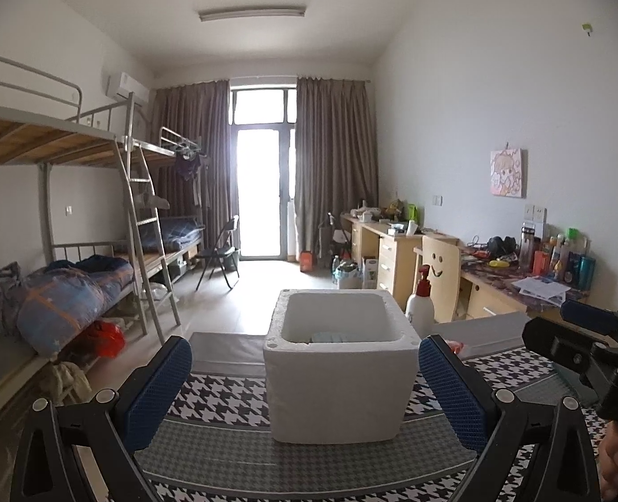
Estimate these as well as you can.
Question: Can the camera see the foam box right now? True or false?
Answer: True.

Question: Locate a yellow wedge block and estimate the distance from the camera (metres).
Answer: Can't see any yellow wedge block.

